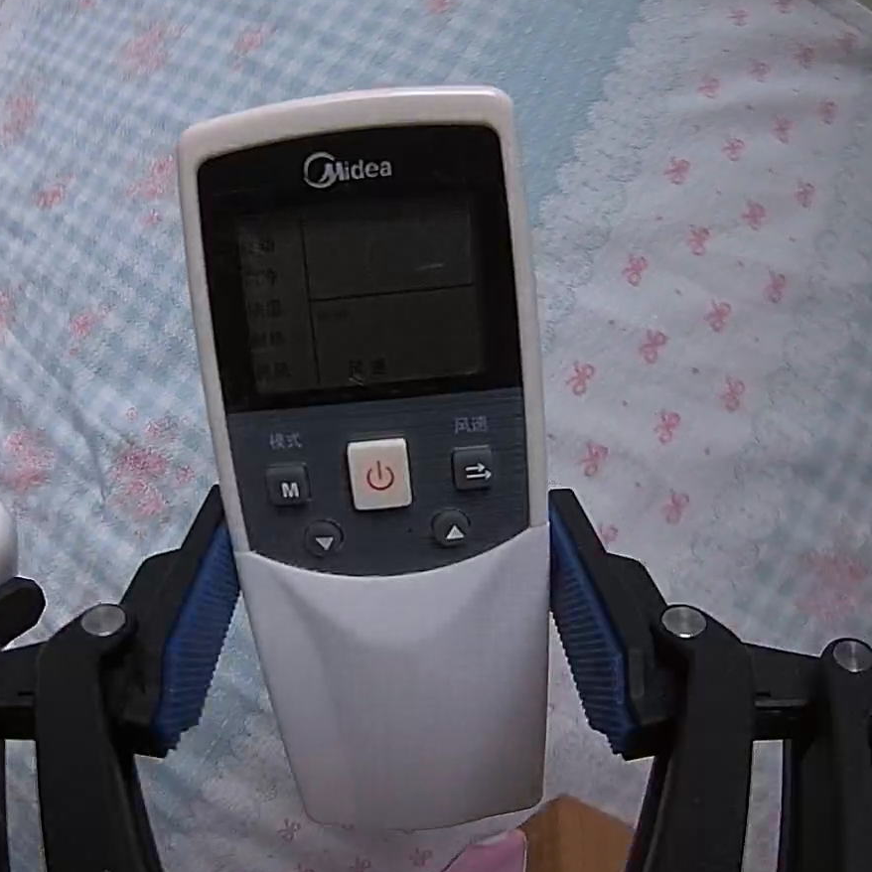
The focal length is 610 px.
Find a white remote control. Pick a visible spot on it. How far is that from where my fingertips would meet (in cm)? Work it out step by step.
Where the fingertips would meet: at (393, 513), depth ~ 12.9 cm
White remote control: at (357, 235), depth ~ 9.1 cm
Ahead = object depth - fingertip depth = 9.1 - 12.9 = -3.8 cm
Right of the fingertips ~ -0.6 cm
Down from the fingertips ~ -5.3 cm
Straight-line distance = sqrt(ahead**2 + right**2 + down**2) = sqrt((-3.8)**2 + (-0.6)**2 + (-5.3)**2) = 6.5 cm
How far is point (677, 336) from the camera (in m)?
0.273
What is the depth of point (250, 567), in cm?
9.9
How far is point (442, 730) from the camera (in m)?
0.101
